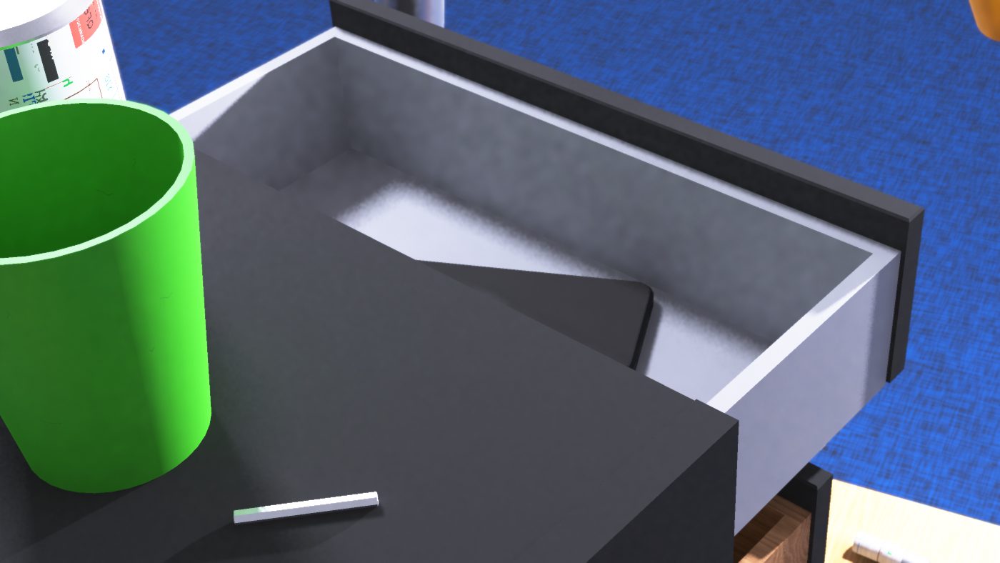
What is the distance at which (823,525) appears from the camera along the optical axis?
0.643 m

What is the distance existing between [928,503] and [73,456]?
5.932 feet

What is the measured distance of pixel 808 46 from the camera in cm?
314.7

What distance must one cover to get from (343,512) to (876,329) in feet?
0.849

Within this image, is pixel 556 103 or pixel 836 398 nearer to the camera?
pixel 836 398

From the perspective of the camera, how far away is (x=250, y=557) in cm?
44.4

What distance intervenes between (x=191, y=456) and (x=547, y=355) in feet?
0.403

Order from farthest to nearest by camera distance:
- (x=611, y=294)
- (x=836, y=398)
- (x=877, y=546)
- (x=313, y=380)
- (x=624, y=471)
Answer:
(x=877, y=546) > (x=611, y=294) > (x=836, y=398) > (x=313, y=380) > (x=624, y=471)

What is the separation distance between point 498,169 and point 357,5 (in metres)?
0.117

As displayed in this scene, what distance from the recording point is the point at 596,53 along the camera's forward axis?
3.183m

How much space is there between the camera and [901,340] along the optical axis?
63.1cm

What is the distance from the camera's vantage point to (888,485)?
83.58 inches

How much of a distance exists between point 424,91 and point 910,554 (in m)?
0.474

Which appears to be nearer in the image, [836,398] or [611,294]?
[836,398]

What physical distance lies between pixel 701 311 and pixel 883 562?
0.385 m

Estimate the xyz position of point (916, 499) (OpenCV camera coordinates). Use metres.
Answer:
(0.584, 0.306, 2.098)

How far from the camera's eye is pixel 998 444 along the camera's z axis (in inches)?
85.55

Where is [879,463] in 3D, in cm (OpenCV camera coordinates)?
(54.9, 26.3, 215.9)

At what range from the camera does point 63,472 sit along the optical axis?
464 mm

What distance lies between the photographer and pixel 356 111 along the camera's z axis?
79.8 cm

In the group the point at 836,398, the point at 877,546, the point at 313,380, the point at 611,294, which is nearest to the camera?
the point at 313,380

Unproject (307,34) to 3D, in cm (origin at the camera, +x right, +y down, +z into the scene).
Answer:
(-43.0, -55.2, 333.8)
